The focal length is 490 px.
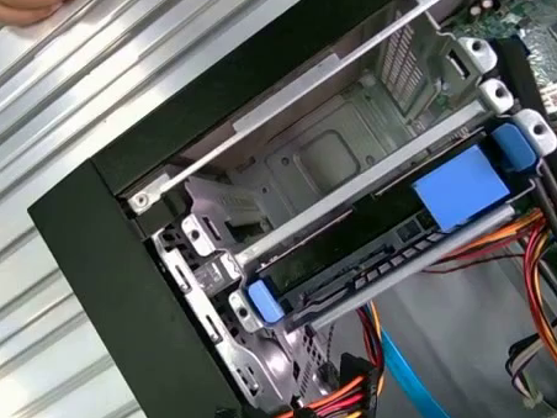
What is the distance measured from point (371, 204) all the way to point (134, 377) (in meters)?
0.112

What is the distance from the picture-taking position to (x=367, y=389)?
0.179 meters

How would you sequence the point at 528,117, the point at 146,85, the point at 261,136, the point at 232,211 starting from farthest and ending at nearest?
1. the point at 146,85
2. the point at 261,136
3. the point at 232,211
4. the point at 528,117

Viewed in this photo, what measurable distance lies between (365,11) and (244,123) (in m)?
0.056

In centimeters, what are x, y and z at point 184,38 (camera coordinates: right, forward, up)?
(-7.0, 35.9, 12.6)

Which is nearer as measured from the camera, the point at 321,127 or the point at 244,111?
the point at 244,111

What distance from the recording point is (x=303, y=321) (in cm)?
19.6

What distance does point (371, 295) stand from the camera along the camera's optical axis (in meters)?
0.194

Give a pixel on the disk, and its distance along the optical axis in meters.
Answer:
[382,241], 0.187 meters

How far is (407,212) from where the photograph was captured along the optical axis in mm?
186

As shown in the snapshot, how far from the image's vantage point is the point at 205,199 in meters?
0.211

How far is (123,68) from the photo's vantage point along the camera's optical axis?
0.366 m

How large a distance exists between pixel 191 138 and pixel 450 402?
265mm

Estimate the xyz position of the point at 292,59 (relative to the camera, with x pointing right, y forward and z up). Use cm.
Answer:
(0.5, 17.2, 5.2)

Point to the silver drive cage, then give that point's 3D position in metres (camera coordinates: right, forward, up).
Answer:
[333,158], at (0.037, 0.340, 0.034)

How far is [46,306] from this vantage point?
375mm

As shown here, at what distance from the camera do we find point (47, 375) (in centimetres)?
37.3

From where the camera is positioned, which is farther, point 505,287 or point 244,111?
point 505,287

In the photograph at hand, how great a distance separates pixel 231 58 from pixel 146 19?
0.741 feet
